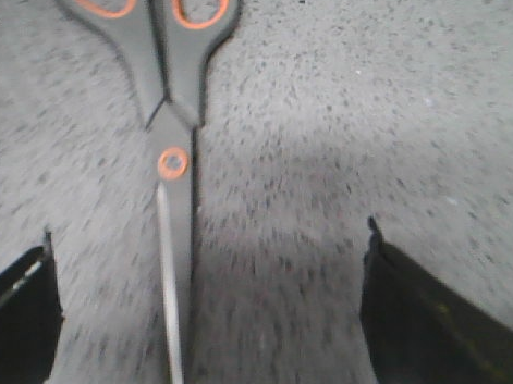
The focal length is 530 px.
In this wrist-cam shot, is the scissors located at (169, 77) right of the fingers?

nope

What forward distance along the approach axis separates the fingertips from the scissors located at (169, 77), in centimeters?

11 cm

